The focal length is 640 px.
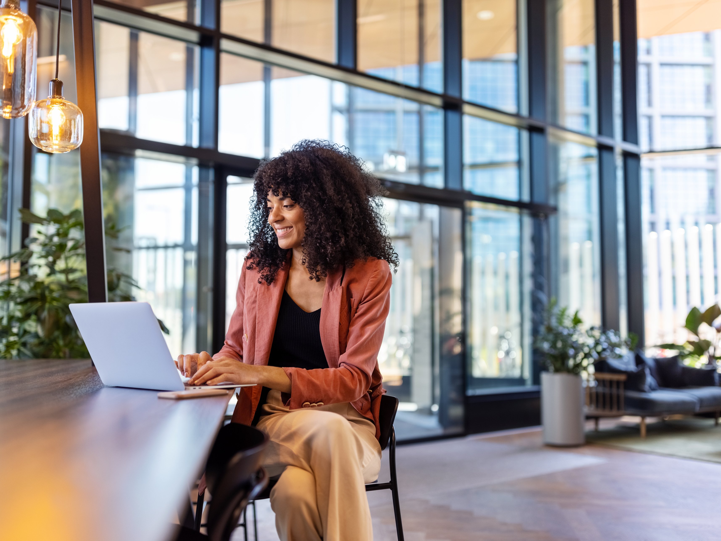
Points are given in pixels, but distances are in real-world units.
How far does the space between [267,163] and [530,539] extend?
2.05 m

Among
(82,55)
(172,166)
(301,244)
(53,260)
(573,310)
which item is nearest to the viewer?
(301,244)

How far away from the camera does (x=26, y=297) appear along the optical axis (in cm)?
323

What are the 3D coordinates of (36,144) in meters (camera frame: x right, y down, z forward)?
(-1.02, -0.40, 2.02)

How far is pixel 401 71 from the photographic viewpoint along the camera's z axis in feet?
18.6

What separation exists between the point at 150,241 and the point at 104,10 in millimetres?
1524

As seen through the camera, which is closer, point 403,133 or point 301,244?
point 301,244

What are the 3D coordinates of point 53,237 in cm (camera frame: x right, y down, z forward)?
(-166, -18, 346)

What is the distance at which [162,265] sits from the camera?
169 inches

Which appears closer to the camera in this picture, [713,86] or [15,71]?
[15,71]

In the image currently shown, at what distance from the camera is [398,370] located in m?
5.35

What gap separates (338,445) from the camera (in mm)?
1447

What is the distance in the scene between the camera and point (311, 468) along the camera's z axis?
4.92ft

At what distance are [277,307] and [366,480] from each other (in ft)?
1.82

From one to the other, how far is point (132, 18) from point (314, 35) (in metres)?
1.50

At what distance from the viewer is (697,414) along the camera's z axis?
6928mm

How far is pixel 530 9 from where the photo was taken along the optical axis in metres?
6.65

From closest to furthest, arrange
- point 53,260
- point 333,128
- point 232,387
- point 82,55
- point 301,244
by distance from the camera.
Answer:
point 232,387, point 301,244, point 82,55, point 53,260, point 333,128

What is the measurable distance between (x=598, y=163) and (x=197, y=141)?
15.9 ft

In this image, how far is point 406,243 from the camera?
18.0 feet

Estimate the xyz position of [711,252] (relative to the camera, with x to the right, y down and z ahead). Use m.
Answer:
(3.94, -0.20, 7.28)

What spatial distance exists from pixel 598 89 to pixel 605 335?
306 centimetres

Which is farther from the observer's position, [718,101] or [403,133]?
[718,101]
